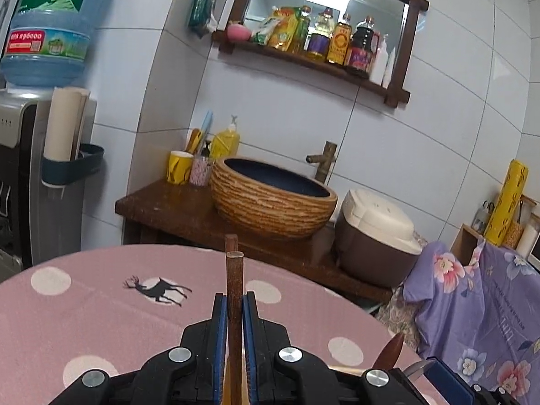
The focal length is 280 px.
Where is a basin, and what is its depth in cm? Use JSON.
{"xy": [276, 202], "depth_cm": 66.8}
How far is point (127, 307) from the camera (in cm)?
38.5
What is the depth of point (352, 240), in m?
0.642
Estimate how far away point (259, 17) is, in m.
0.863
